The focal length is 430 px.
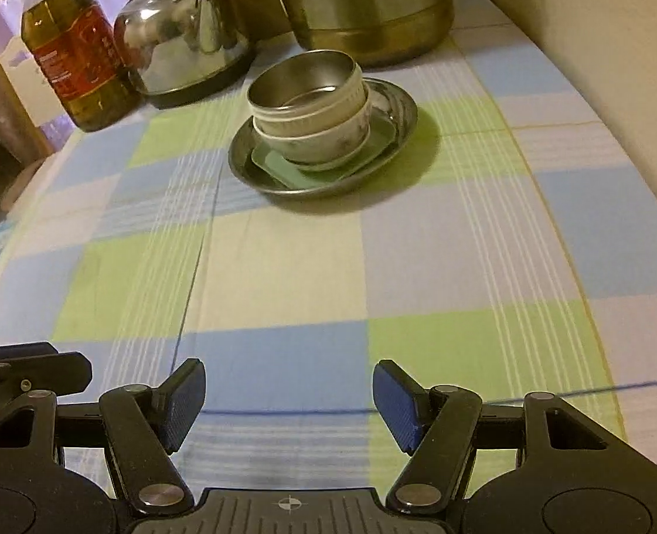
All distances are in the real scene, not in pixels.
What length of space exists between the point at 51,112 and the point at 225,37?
129.0 cm

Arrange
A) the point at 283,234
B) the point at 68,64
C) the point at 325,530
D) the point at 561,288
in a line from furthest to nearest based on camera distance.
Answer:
1. the point at 68,64
2. the point at 283,234
3. the point at 561,288
4. the point at 325,530

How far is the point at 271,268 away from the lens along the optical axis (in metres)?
0.403

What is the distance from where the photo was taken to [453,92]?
0.509 metres

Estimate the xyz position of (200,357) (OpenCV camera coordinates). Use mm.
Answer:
(-110, 79, 360)

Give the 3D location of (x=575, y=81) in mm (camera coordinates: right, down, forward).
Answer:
(330, -238, 471)

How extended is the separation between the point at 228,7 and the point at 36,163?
1.958 meters

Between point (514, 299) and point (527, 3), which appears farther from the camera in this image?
point (527, 3)

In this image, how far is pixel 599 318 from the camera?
0.287 m

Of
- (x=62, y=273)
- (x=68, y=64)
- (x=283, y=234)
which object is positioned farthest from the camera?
(x=68, y=64)

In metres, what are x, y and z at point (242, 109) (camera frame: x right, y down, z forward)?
(-0.127, -0.238, 0.620)

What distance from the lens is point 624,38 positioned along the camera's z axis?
12.69 inches

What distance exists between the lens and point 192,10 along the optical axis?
58.0 cm

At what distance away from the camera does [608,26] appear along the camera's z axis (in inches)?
13.63

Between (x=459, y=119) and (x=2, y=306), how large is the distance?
2.109ft

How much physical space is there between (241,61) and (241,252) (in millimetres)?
426

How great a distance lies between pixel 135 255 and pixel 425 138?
0.356m

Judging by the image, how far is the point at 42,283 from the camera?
0.483 metres

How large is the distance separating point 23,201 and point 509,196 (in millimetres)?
1601

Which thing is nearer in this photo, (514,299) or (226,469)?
(226,469)

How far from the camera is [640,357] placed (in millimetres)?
257

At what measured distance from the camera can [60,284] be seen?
47.3 cm

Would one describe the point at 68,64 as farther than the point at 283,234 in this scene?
Yes
